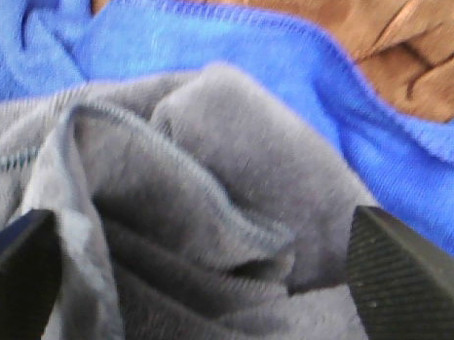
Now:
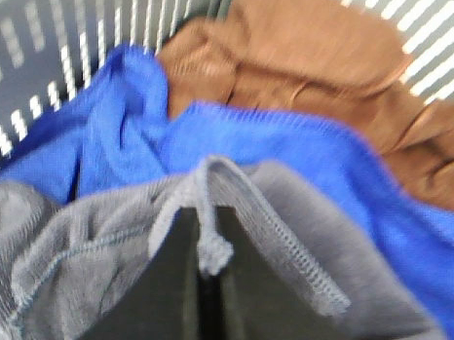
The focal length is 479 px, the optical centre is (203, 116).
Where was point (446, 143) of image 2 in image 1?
[431, 44]
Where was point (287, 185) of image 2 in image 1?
[239, 90]
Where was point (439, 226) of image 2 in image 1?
[424, 139]
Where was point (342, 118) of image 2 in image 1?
[309, 15]
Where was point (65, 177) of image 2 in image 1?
out of view
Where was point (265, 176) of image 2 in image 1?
[211, 80]
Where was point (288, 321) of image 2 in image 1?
on the gripper
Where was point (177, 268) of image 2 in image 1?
on the gripper
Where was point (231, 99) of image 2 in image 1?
out of view
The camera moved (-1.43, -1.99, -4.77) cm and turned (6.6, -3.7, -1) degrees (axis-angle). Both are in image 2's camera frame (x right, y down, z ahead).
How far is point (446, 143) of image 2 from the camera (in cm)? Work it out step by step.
Same point in image 1: (431, 44)
Lens distortion: small
With the camera's turn undone = (431, 44) rotated by (-6.6, 3.7, 1) degrees = (468, 103)
Parallax in y = 103 - 143 = -40 px
Pixels from centre = 103 - 116 = -13 px
Depth = (focal length * move down - pixels from centre * move ahead) / parallax = (479 * (-1.99) - (-13) * (-4.77)) / (-40) = (-953.21 - 62.01) / (-40) = -1015.22 / (-40) = 25.4 cm
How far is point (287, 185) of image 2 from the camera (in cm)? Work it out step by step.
Same point in image 1: (239, 90)
Lens distortion: small
With the camera's turn undone = (239, 90) rotated by (-6.6, 3.7, 1) degrees = (270, 146)
Parallax in y = 146 - 185 = -39 px
Pixels from centre = 146 - 116 = 30 px
Depth = (focal length * move down - pixels from centre * move ahead) / parallax = (479 * (-1.99) - 30 * (-4.77)) / (-39) = (-953.21 - (-143.1)) / (-39) = -810.11 / (-39) = 20.8 cm
